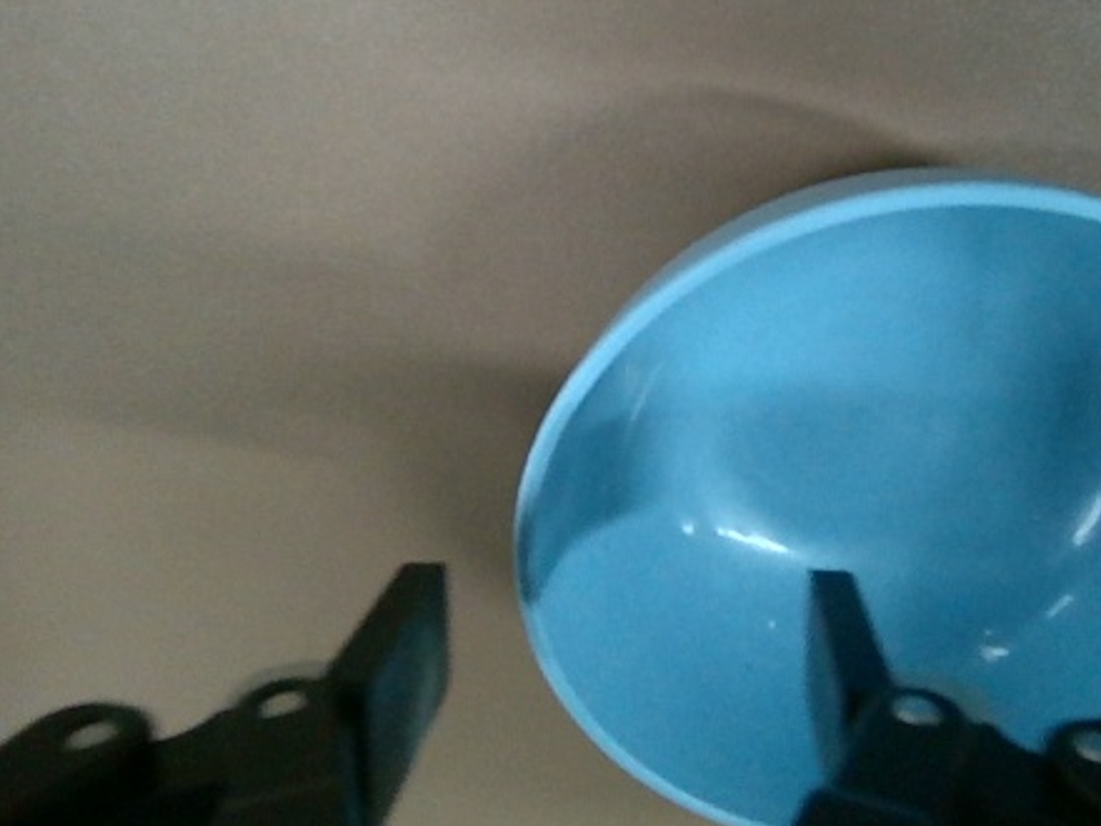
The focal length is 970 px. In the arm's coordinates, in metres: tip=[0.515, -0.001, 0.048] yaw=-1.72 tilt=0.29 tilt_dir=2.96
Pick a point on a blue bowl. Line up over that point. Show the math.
Blue bowl: at (1009, 401)
Going straight down, the gripper lands at: (635, 532)
Error right in the image: about 0.078 m
Error up in the image: about 0.020 m
Image right, in the arm's axes = (cos(yaw), sin(yaw)) = (cos(-1.72), sin(-1.72)) = (-0.149, -0.989)
Image up, in the arm's axes = (-sin(yaw), cos(yaw)) = (0.989, -0.149)
Move = error right * image right + error up * image up = 0.078 * (-0.149, -0.989) + 0.020 * (0.989, -0.149) = (0.008, -0.080) m
New position = tip + move = (0.515, -0.001) + (0.008, -0.080) = (0.523, -0.081) m
Distance to move = sqrt(0.008^2 + (-0.080)^2) = 0.080 m
Already lined up (within 0.02 m)? 0.080 >= 0.02, so no
